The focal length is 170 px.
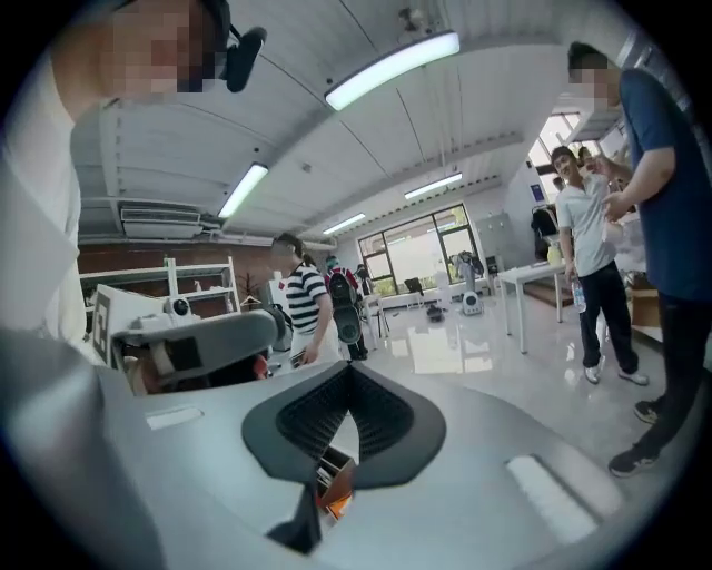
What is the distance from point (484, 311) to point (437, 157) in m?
2.906

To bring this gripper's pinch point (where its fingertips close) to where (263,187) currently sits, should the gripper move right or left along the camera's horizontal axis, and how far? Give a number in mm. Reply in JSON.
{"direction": "left", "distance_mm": 1444}

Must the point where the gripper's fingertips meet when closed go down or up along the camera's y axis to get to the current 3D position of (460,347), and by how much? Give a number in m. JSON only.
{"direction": "down", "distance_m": 0.775}

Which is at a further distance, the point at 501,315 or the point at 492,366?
the point at 501,315

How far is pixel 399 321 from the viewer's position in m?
3.687

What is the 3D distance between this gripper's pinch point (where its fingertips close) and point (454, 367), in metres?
1.868

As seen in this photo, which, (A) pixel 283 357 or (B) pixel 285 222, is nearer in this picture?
(A) pixel 283 357

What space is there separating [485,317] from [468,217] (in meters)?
2.969

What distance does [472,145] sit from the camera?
6.848ft

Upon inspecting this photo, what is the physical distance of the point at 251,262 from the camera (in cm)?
356.6

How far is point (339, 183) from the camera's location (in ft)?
9.267

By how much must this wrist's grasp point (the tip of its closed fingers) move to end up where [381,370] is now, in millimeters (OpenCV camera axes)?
(330, 1021, 1735)

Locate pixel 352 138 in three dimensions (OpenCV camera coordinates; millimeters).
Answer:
(-21, -1847, 1832)

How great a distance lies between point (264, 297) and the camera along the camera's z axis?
10.928 ft

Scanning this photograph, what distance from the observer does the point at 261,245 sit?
145.88 inches

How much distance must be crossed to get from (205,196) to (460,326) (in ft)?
14.729

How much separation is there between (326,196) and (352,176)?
28.39 inches

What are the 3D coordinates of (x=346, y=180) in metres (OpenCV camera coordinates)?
(-0.130, -1.795, 2.813)

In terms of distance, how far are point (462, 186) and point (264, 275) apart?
222.05 inches

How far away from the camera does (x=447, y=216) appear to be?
4308mm

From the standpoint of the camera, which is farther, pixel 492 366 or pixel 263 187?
pixel 263 187

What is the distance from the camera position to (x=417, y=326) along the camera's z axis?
3004mm

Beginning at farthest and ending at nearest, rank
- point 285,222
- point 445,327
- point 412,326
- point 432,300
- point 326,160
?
point 432,300
point 285,222
point 412,326
point 445,327
point 326,160

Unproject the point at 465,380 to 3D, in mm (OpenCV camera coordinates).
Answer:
(982, 885, 1192)

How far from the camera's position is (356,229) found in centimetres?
542.8

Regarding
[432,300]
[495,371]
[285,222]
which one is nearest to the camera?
[495,371]

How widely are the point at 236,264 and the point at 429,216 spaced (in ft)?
16.974
